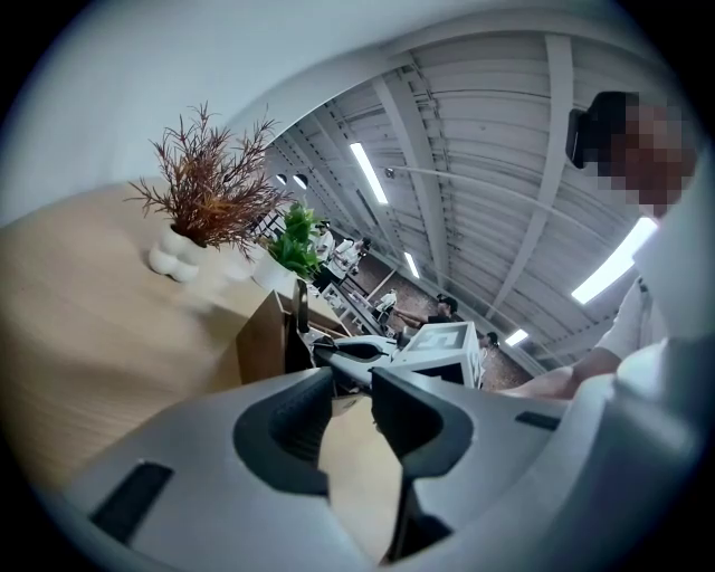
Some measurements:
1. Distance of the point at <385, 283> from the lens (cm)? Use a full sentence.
The point at <385, 283> sits 512.8 centimeters from the camera.
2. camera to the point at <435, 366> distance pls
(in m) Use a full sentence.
The point at <435, 366> lies at roughly 0.115 meters from the camera.
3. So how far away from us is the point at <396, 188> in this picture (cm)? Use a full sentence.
The point at <396, 188> appears at a camera distance of 318.2 centimeters.
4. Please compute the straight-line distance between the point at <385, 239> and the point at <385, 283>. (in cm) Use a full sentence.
Going straight from the point at <385, 239> to the point at <385, 283> covers 131.6 centimeters.
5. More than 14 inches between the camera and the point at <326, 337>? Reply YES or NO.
NO.
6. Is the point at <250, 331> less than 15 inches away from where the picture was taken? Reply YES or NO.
YES.
